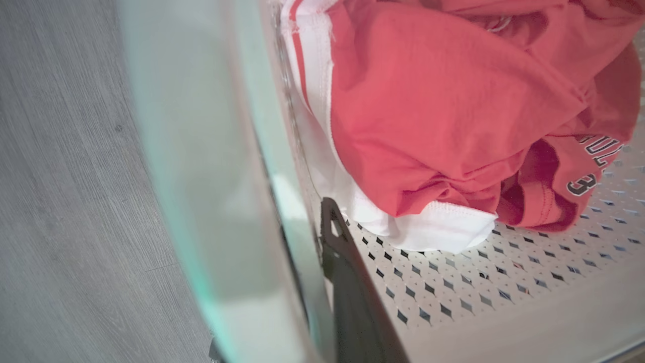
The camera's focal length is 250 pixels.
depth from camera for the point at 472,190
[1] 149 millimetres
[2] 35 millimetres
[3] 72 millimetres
[1]
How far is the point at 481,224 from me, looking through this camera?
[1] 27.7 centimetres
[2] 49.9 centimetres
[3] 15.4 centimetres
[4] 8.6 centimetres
[3]
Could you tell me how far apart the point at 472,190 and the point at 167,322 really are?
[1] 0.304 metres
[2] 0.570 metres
[2]
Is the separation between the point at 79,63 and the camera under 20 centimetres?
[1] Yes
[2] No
[2]
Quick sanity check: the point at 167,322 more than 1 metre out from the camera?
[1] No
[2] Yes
[1]
